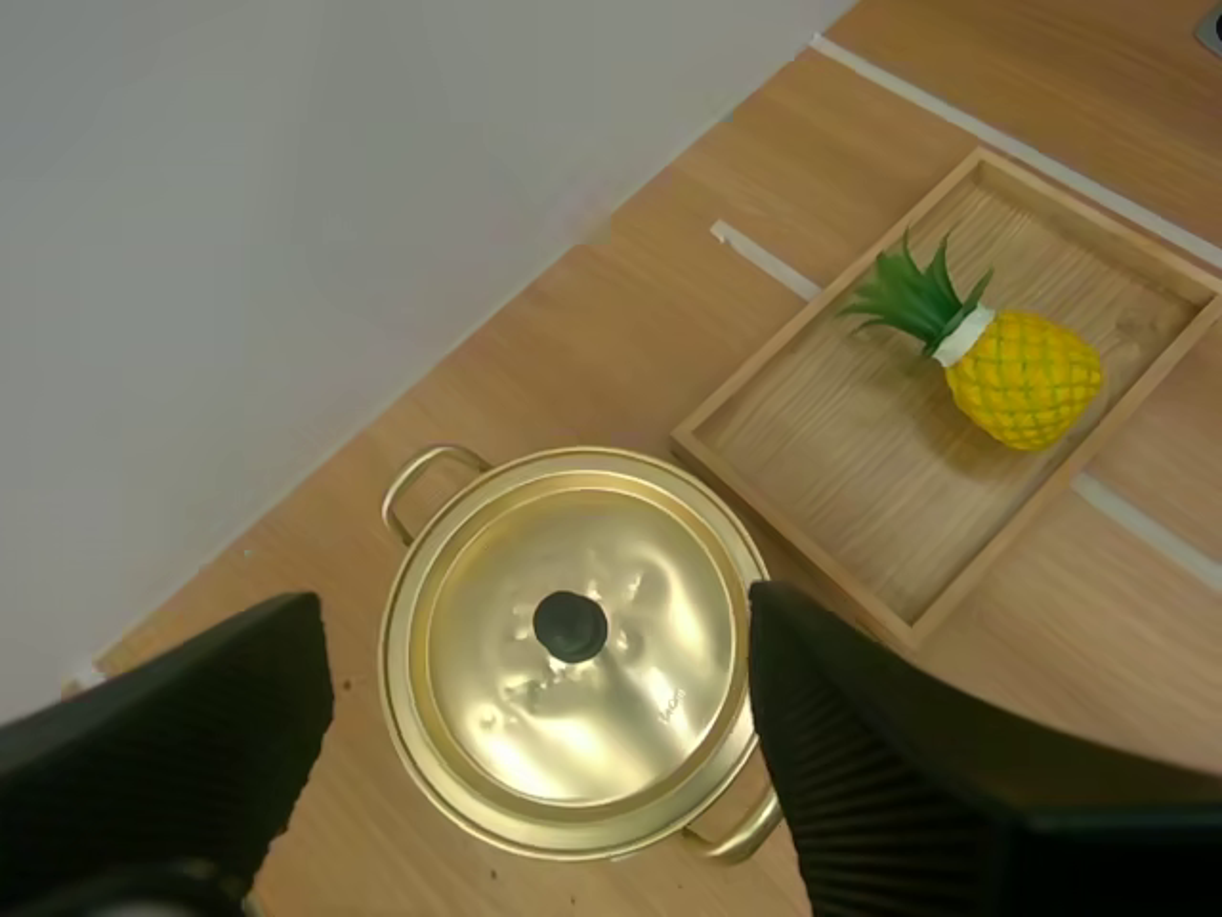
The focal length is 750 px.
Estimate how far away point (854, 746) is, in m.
0.08
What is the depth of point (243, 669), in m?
0.10
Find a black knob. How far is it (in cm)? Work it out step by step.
Pixel: (569, 621)
Opposite edges: (545, 598), (596, 650)
Span in the image = √((596 − 545)² + (650 − 598)²) = 73 px
Real span ≈ 3.0 cm
Distance from the camera = focal length × real span ÷ span in the image = 750 × 3.0 ÷ 73 = 30.8 cm
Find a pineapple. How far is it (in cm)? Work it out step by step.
Pixel: (1024, 377)
Opposite edges: (876, 266), (1077, 418)
Span in the image = √((1077 − 876)² + (418 − 266)²) = 252 px
Real span ≈ 12.1 cm
Distance from the camera = focal length × real span ÷ span in the image = 750 × 12.1 ÷ 252 = 36.0 cm
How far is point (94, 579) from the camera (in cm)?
37.5
